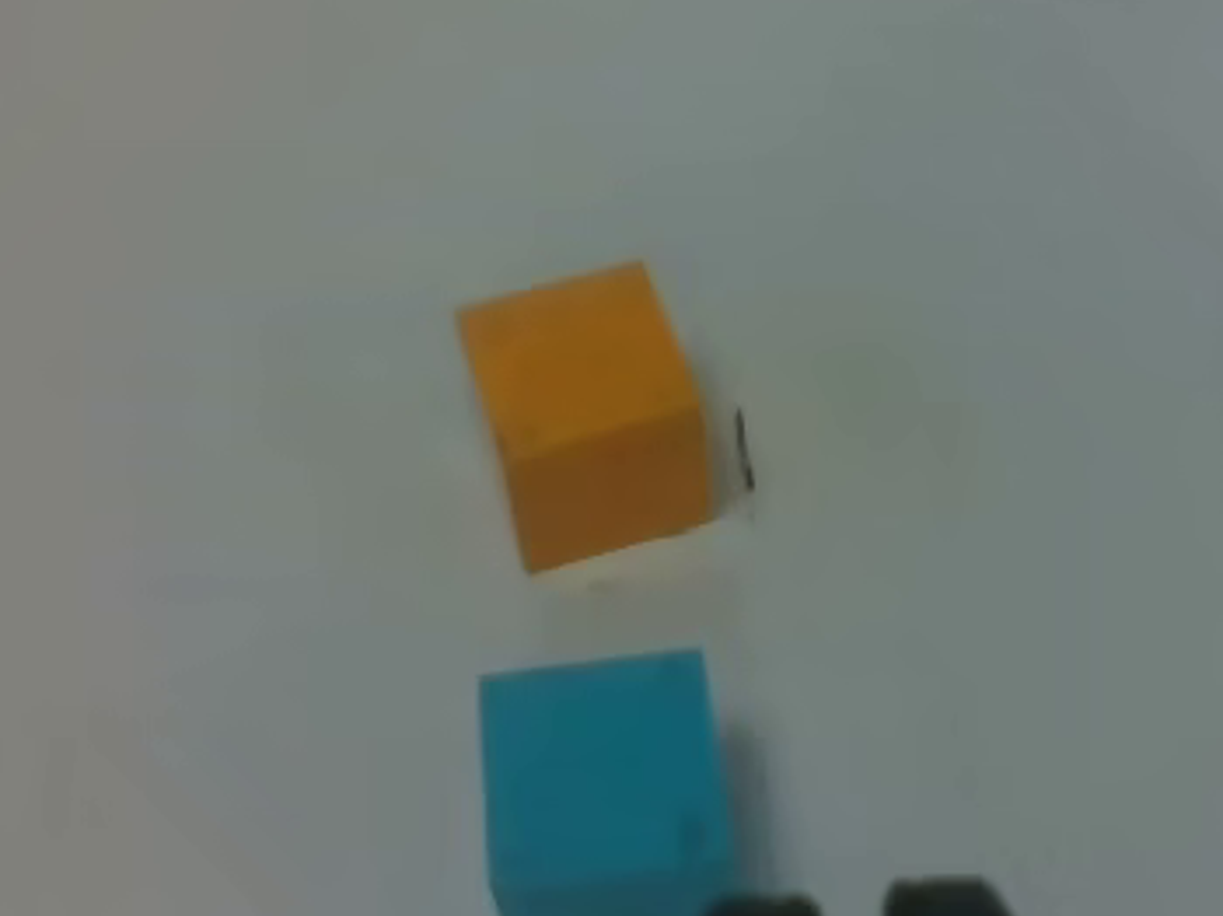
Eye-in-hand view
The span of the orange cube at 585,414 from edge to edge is 4 cm.
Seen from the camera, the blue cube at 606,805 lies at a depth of 35 cm.
